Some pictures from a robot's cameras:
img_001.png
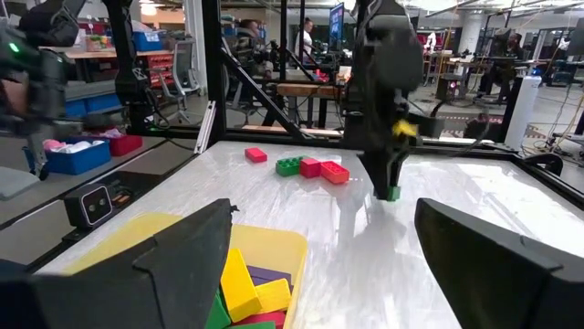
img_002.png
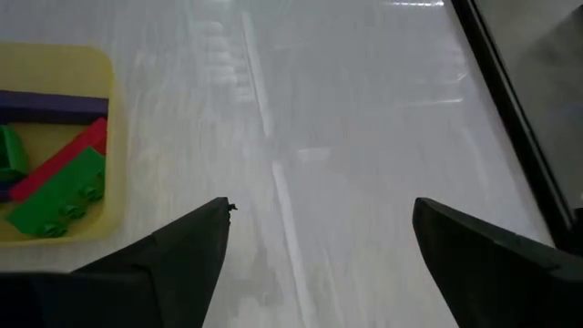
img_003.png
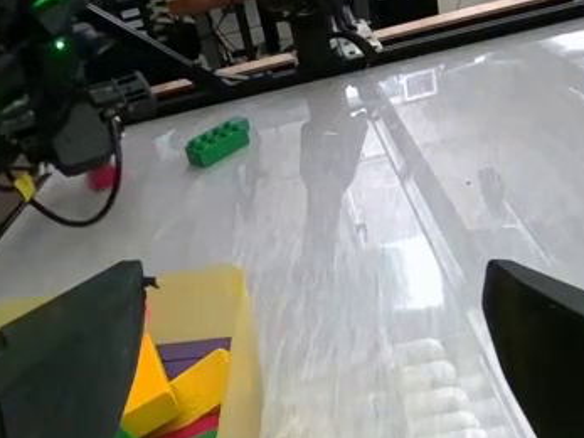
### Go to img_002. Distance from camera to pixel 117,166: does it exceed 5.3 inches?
Yes.

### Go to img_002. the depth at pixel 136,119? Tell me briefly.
Roughly 10.5 inches.

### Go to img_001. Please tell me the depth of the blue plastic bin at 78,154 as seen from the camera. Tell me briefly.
96.3 inches or so.

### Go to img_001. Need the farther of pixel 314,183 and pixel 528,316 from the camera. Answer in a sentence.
It would be pixel 314,183.

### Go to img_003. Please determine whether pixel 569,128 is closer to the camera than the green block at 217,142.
Yes.

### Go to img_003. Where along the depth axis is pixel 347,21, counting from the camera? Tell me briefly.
Around 28.2 inches.

